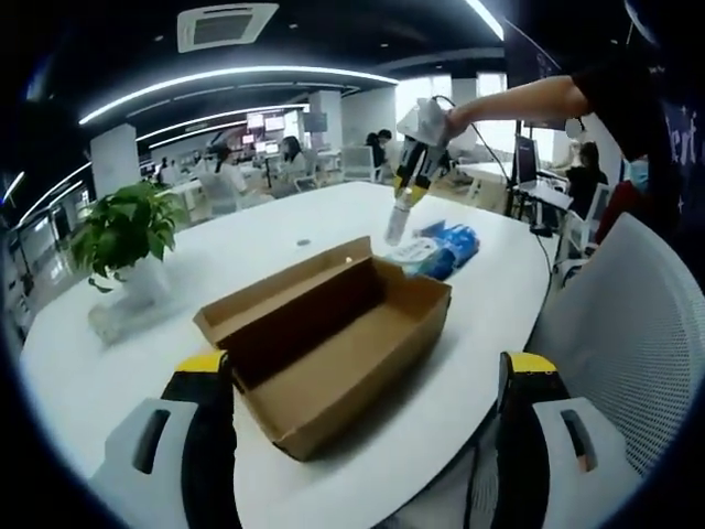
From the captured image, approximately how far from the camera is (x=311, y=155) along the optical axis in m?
2.72

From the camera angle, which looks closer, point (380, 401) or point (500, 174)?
point (380, 401)

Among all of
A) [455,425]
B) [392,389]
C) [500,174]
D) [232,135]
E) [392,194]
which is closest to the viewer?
[455,425]

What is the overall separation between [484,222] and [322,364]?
74.5 centimetres

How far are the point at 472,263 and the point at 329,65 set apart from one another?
5.35 meters

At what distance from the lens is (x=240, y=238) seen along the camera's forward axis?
0.72 meters

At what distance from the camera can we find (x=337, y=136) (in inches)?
248.08

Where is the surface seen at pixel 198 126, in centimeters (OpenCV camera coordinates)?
(-434.7, -345.1, 432.8)

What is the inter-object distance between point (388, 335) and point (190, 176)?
593.7 cm

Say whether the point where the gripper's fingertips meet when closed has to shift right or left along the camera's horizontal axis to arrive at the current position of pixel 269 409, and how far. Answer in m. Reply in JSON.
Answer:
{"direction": "left", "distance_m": 0.119}

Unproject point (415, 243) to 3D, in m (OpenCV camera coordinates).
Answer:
(0.113, -0.029, 0.489)

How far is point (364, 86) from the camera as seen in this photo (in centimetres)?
539.0

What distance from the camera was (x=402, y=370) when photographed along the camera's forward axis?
276 mm

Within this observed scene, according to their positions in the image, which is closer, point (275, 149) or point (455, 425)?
point (455, 425)

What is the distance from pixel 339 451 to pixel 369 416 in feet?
0.20

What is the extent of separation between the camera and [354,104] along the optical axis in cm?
581.9

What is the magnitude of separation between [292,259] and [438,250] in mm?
358

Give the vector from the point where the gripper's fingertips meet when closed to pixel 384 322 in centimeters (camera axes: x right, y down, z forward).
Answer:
(4.0, 6.0, 25.6)

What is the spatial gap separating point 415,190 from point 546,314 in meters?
0.35

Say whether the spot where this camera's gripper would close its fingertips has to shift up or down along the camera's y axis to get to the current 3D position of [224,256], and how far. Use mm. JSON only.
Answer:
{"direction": "up", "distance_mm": 51}

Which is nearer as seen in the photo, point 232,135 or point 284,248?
point 284,248

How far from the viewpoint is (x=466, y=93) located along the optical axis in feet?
12.87

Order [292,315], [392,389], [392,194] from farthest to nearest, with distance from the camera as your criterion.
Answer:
[392,194] > [292,315] > [392,389]

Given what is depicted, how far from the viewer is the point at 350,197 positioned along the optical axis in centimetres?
108.3

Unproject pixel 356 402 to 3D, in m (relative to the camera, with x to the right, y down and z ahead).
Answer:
(-0.007, 0.151, 0.208)

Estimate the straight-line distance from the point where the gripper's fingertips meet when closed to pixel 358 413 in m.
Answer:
0.17

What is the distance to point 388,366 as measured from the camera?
233 mm
